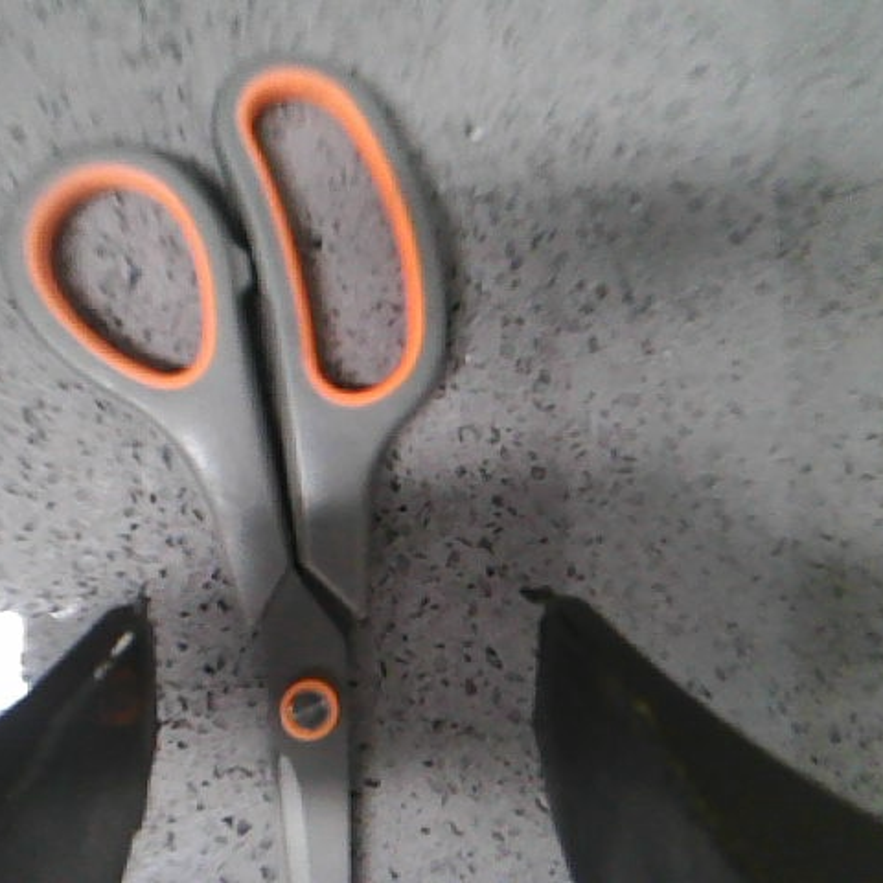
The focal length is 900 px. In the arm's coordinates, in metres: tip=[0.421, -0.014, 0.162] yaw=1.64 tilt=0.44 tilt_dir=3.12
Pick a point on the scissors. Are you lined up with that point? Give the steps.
Scissors: at (287, 486)
Going straight down, the gripper lands at: (341, 613)
Error right in the picture ≈ -0.009 m
Error up in the picture ≈ 0.025 m
Picture right, in the arm's axes = (cos(yaw), sin(yaw)) = (cos(1.64), sin(1.64)) = (-0.069, 0.998)
Picture up, in the arm's axes = (-sin(yaw), cos(yaw)) = (-0.998, -0.069)
Move = error right × picture right + error up × picture up = -0.009 × (-0.069, 0.998) + 0.025 × (-0.998, -0.069) = (-0.024, -0.011) m
New position = tip + move = (0.421, -0.014) + (-0.024, -0.011) = (0.397, -0.025) m
Length of the move = √((-0.024)² + (-0.011)²) = 0.026 m
Lined up (within 0.02 m)? 0.026 ≥ 0.02, so no
